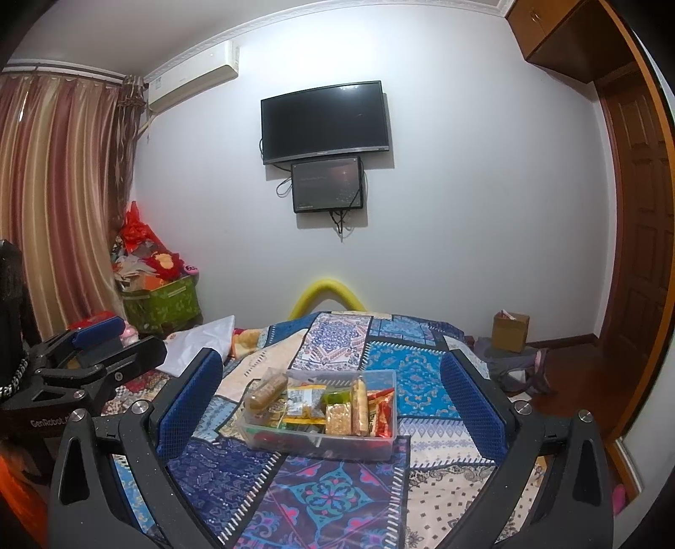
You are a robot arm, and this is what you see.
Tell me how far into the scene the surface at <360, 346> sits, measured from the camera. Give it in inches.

Roughly 26.0 in.

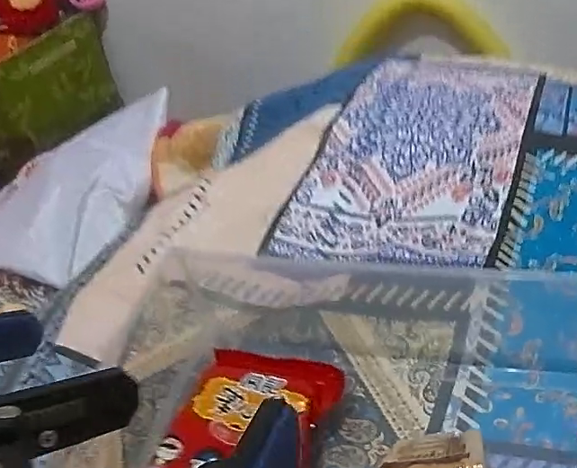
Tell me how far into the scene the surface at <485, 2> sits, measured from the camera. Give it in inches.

Roughly 44.7 in.

